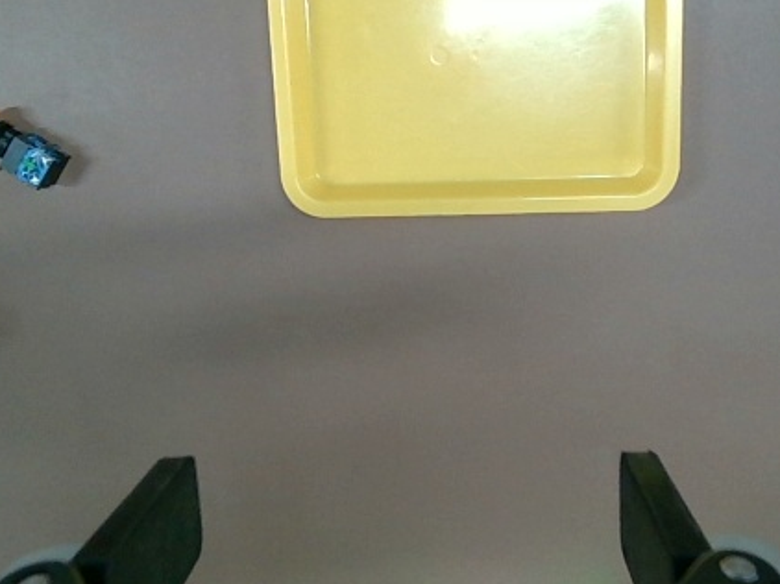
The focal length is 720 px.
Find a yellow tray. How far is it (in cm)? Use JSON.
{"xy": [479, 36], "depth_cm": 60.1}
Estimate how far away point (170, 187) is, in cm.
64.1
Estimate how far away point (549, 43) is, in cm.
60.0
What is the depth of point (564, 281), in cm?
63.5
